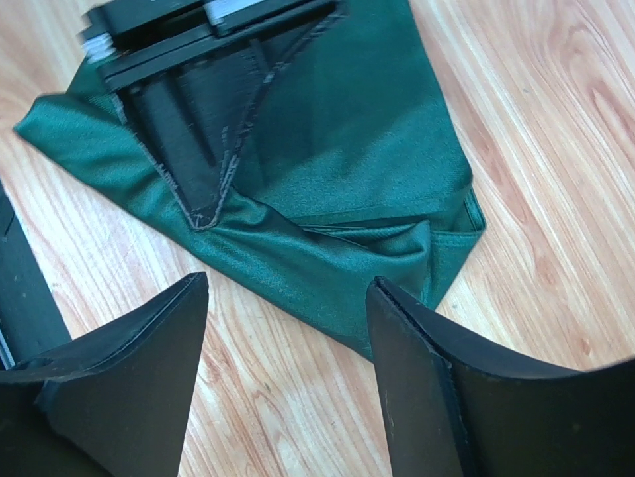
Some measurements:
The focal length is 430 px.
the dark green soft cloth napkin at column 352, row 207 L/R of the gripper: right
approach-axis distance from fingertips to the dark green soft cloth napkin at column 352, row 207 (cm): 9.1
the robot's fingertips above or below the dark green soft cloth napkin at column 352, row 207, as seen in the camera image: below
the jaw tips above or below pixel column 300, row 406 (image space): above
